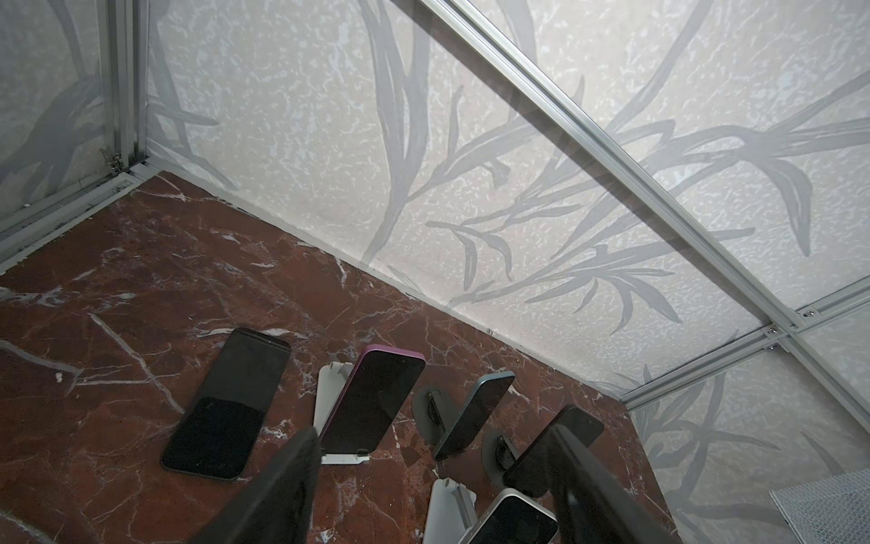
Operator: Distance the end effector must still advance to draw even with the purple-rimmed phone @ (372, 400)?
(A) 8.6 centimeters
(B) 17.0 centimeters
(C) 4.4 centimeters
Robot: B
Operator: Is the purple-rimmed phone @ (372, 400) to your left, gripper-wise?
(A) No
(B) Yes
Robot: B
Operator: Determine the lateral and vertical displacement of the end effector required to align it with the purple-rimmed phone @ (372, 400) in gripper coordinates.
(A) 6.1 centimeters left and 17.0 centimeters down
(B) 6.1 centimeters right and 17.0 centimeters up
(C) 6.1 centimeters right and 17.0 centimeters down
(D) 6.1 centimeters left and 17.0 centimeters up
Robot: A
